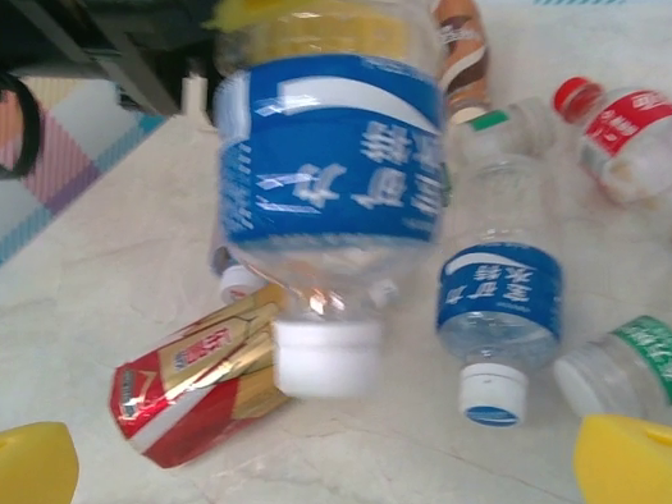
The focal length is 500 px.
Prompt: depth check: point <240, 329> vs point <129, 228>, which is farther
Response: point <129, 228>

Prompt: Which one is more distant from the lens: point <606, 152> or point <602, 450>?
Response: point <606, 152>

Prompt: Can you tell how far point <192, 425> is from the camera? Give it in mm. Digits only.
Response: 283

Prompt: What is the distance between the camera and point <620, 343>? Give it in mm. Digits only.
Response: 233

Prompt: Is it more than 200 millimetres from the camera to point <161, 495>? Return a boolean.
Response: True

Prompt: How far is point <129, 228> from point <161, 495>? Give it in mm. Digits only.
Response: 295

